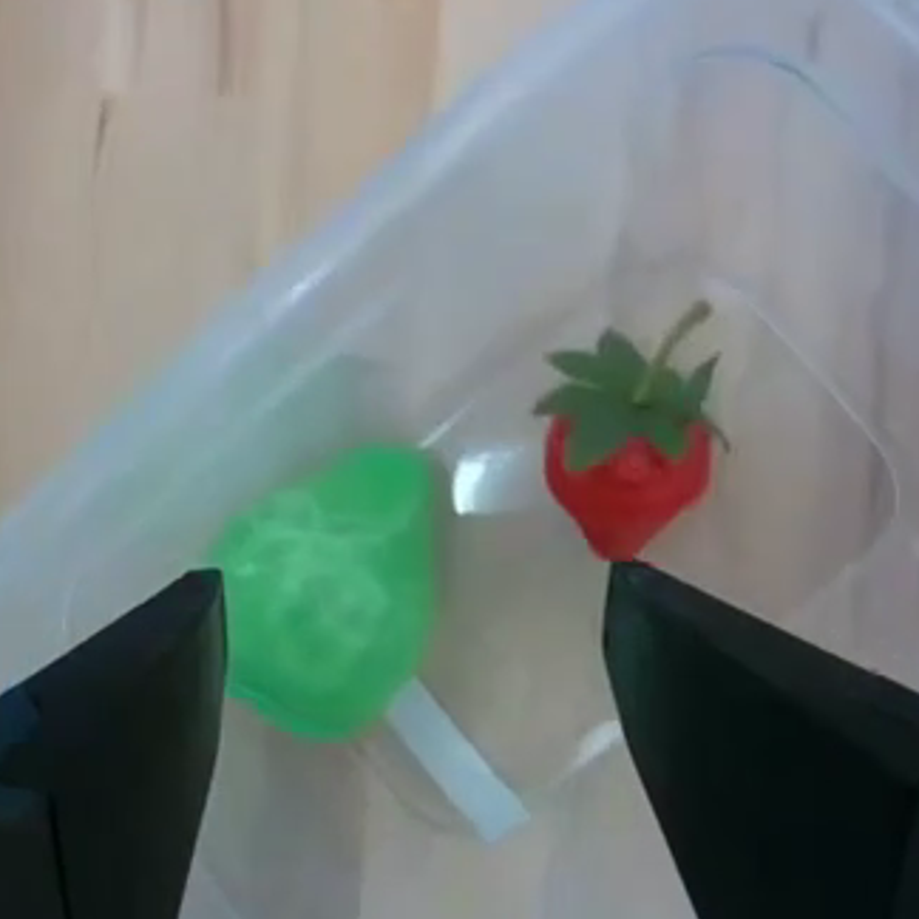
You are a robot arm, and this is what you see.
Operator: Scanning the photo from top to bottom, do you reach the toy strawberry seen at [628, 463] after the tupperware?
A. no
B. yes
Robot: B.
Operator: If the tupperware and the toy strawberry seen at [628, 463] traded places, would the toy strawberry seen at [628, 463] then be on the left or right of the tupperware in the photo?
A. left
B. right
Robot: B.
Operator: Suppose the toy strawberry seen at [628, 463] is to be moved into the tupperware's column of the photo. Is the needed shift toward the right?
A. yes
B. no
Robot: A.
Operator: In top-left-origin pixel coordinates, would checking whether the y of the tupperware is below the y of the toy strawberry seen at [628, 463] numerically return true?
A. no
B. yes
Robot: B.
